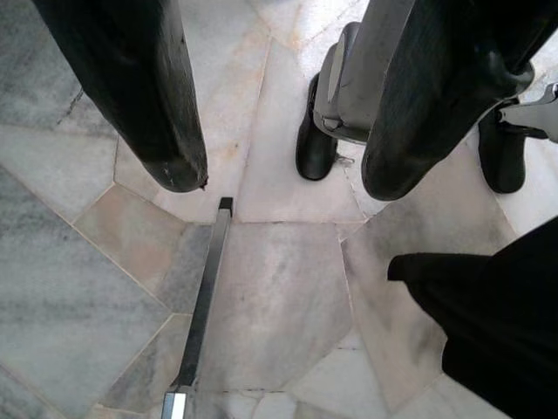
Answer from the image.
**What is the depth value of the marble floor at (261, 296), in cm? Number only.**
64.8

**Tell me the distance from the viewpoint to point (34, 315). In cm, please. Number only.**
63.5

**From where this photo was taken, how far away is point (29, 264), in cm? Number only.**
62.9

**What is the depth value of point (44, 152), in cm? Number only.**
62.4

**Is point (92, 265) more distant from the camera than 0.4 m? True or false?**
True

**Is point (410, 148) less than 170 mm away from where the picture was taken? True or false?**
True

